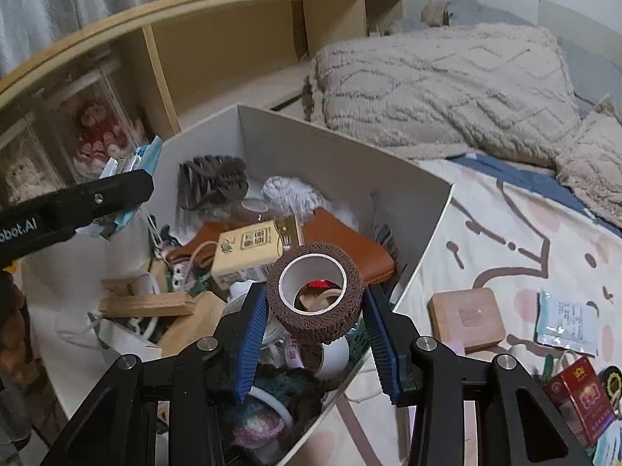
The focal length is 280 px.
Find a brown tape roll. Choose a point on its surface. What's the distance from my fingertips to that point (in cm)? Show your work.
Where the fingertips would meet: pixel (318, 297), depth: about 12.9 cm
Brown tape roll: pixel (307, 263), depth: about 12.8 cm
Ahead = object depth - fingertip depth = 12.8 - 12.9 = -0.1 cm
Right of the fingertips: about -0.5 cm
Down from the fingertips: about -1.7 cm
Total distance = sqrt(ahead^2 + right^2 + down^2) = sqrt((-0.1)^2 + (-0.5)^2 + (-1.7)^2) = 1.8 cm
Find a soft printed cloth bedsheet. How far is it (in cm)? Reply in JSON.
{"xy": [503, 238], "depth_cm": 30.9}
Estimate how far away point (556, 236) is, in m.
0.288
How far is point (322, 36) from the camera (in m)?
0.847
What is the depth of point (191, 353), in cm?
7.2
